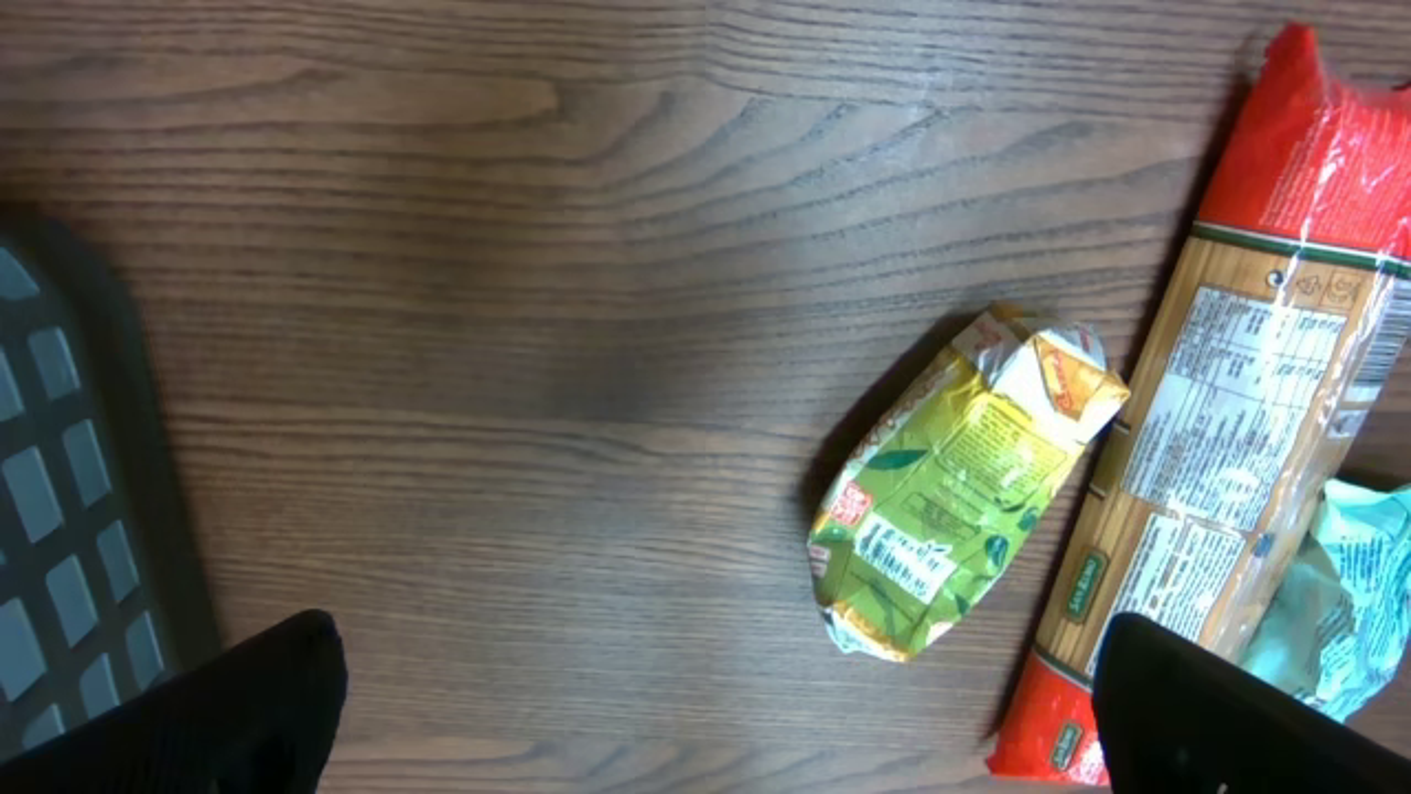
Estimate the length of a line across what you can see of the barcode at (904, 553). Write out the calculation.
True size ≈ 3.5 cm
Edges: (867, 527), (945, 582)
Apparent size = √((945 − 867)² + (582 − 527)²) = 95 px
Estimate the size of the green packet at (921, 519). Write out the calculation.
True size ≈ 13.8 cm
Edges: (835, 641), (1063, 322)
Apparent size = √((1063 − 835)² + (641 − 322)²) = 392 px
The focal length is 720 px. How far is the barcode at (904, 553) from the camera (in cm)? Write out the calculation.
Depth = focal length × true size / apparent size = 720 × 3.5 / 95 = 26.5 cm
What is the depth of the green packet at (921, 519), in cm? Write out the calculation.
Depth = focal length × true size / apparent size = 720 × 13.8 / 392 = 25.3 cm
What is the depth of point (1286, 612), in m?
0.286
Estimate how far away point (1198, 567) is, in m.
0.266
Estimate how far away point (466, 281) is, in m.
0.268
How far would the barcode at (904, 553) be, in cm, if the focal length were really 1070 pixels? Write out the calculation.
Depth = focal length × true size / apparent size = 1070 × 3.5 / 95 = 39.4 cm
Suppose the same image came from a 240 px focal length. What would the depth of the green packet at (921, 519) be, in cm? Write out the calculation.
Depth = focal length × true size / apparent size = 240 × 13.8 / 392 = 8.4 cm
